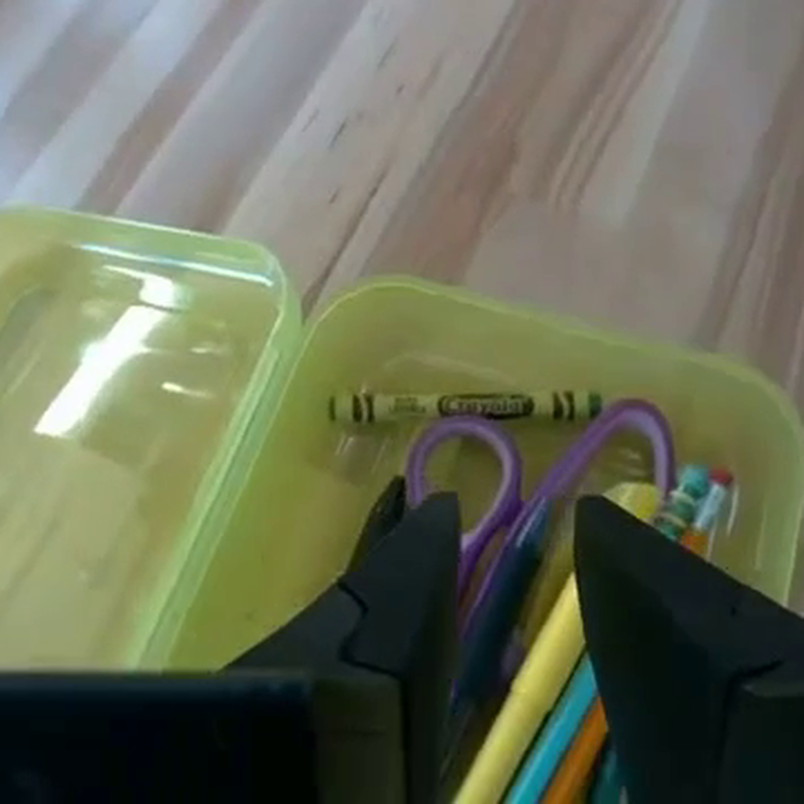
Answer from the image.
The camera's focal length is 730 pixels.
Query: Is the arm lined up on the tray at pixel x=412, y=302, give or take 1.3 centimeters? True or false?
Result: False.
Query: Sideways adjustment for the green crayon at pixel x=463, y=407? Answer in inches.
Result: For the fingers to line up with the green crayon at pixel x=463, y=407, the hand should shift 0.4 inches left.
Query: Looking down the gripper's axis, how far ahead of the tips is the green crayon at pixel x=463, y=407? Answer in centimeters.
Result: For the fingertips to be even with the green crayon at pixel x=463, y=407, the arm must advance 10.8 centimeters.
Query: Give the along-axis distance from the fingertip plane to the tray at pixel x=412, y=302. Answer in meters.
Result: In the pointing direction, the distance still to close between the jaws and the tray at pixel x=412, y=302 is 0.115 meters.
